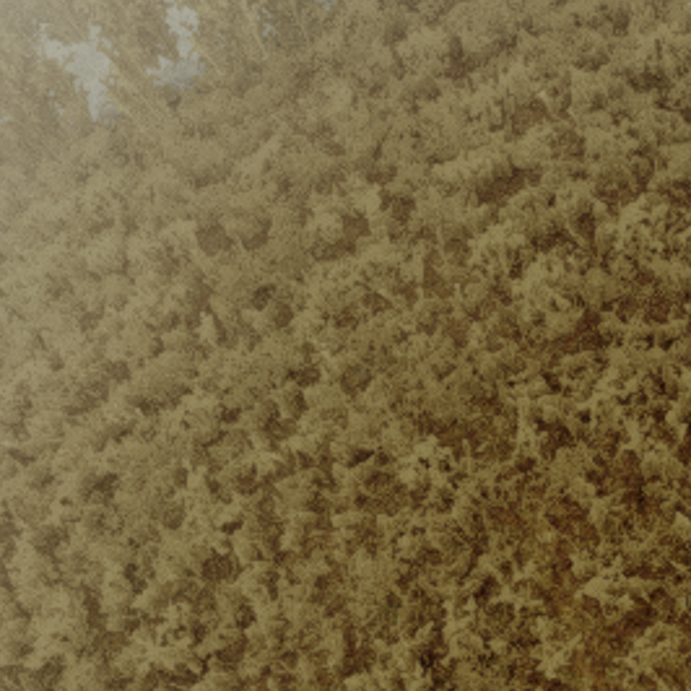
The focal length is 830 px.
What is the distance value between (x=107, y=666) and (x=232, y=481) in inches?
76.7

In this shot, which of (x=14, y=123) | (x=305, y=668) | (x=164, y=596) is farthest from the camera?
(x=14, y=123)

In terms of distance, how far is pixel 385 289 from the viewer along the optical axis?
853 centimetres

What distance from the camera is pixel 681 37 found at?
8565 millimetres

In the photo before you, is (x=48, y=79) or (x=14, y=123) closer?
(x=14, y=123)

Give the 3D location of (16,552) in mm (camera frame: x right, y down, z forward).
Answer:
(-3461, 2082, 9236)

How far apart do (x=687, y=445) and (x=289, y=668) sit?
3811mm

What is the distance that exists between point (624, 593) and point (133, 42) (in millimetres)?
10242

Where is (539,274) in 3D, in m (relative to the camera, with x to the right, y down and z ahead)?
(1.85, -0.73, 7.90)

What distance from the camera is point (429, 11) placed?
10718mm

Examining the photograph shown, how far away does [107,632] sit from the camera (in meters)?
8.43

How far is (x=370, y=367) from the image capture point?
332 inches

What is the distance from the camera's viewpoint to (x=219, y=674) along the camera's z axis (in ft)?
24.5

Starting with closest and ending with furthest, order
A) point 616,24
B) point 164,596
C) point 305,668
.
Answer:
point 305,668, point 164,596, point 616,24

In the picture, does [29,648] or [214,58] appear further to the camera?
[214,58]

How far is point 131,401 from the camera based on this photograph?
9503mm

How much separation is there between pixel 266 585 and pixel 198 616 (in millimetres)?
703

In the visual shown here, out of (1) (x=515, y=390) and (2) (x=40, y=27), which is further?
(2) (x=40, y=27)

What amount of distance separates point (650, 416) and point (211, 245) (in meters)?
5.68

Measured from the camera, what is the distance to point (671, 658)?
6451 millimetres

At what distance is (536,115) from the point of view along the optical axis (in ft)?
30.9

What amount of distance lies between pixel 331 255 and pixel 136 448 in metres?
2.99

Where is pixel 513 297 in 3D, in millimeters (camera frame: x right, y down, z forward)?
(1595, -510, 7919)
